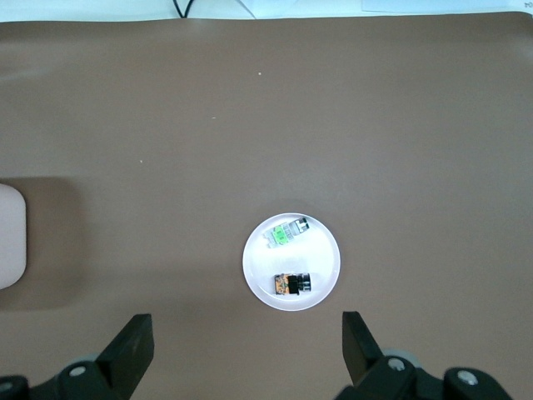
Query: Planning a pinch grasp on the plate at 311,254: how wide is it in cm?
Result: The physical width of the plate at 311,254 comes out to 18.3cm.
